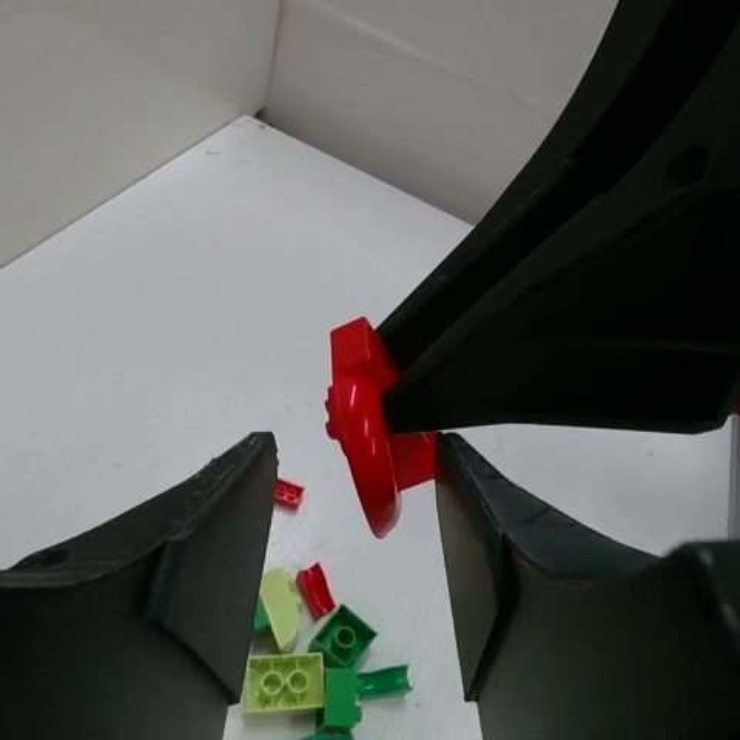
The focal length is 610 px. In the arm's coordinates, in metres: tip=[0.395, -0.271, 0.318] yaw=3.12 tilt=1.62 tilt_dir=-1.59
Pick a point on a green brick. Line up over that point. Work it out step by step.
Green brick: at (347, 635)
Going straight down, the gripper lands at: (350, 444)
Error right in the picture ≈ 0.056 m
Error up in the picture ≈ 0.052 m (as if seen from straight overhead; perspective puts the point's pixel below the landing spot)
Picture right, in the arm's axes = (cos(yaw), sin(yaw)) = (cos(3.12), sin(3.12)) = (-1.000, 0.022)
Picture up, in the arm's axes = (-sin(yaw), cos(yaw)) = (-0.022, -1.000)
Move = error right × picture right + error up × picture up = 0.056 × (-1.000, 0.022) + 0.052 × (-0.022, -1.000) = (-0.057, -0.051) m
New position = tip + move = (0.395, -0.271) + (-0.057, -0.051) = (0.338, -0.322) m
Length of the move = √((-0.057)² + (-0.051)²) = 0.076 m
Lined up before the move (within 0.02 m)? 0.076 ≥ 0.02, so no
